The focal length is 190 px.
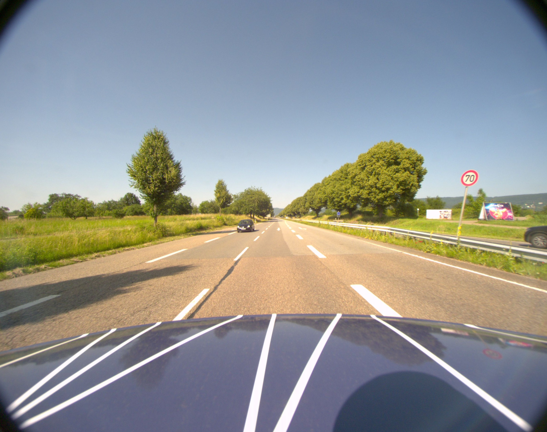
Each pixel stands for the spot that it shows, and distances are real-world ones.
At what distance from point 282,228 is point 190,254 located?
1722 centimetres

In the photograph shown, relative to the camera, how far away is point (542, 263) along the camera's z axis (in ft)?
16.5

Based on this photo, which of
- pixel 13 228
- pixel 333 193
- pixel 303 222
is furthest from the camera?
pixel 333 193

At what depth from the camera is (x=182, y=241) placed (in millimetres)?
15002

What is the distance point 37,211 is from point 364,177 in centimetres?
7586

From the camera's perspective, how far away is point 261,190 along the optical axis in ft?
204

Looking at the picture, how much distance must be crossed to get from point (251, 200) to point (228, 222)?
2316 centimetres

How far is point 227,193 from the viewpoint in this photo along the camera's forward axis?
35.5 meters

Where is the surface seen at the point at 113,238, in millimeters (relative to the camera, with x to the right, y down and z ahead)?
(-10723, 1379, 12793)

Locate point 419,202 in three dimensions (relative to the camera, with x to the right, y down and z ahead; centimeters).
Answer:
(3530, -389, 4672)

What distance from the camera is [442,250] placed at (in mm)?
7943

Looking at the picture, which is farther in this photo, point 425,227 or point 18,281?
point 425,227

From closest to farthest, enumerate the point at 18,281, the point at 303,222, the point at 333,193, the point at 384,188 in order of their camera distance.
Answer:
1. the point at 18,281
2. the point at 384,188
3. the point at 303,222
4. the point at 333,193

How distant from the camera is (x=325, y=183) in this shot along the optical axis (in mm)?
65401

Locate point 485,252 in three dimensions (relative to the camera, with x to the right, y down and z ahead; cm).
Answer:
(701, 114, 638)

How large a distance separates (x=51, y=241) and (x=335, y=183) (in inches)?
2157

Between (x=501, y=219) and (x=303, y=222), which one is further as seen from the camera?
(x=303, y=222)

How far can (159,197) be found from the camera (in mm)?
17043

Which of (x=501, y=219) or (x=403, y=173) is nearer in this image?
(x=501, y=219)

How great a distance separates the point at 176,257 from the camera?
8692 mm

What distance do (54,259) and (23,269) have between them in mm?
1118

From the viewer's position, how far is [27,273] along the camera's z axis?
642 cm

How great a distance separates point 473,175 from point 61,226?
2684 centimetres
